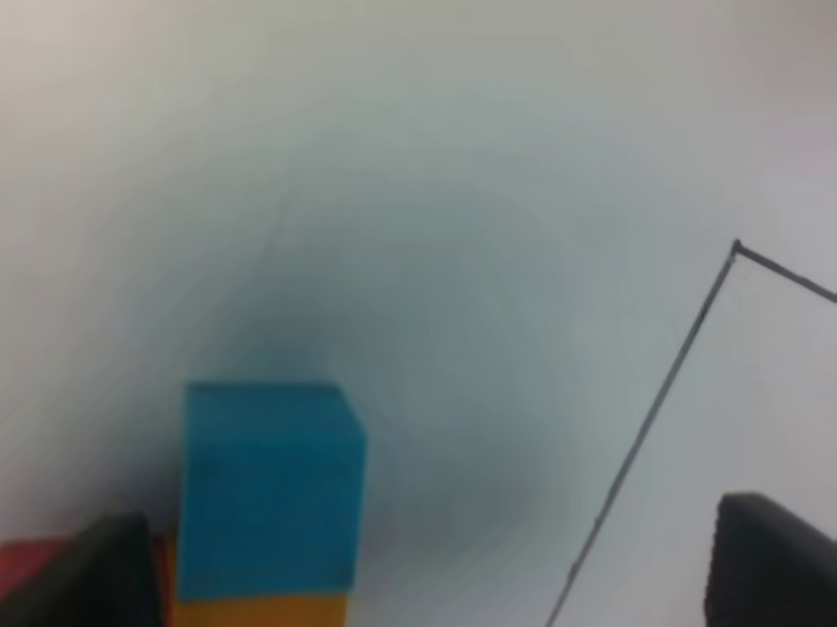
According to the wrist camera, the red cube at (x=13, y=568) sits relative to the claw's center line at 50 mm down.
The axial distance from the jaws to the red cube at (x=13, y=568) is 61 mm.
In camera coordinates, the blue cube at (x=269, y=486) has a depth of 172 mm.
Measured against the claw, the blue cube at (x=269, y=486) lies left.
To line up with the red cube at (x=13, y=568), the gripper must shift left.
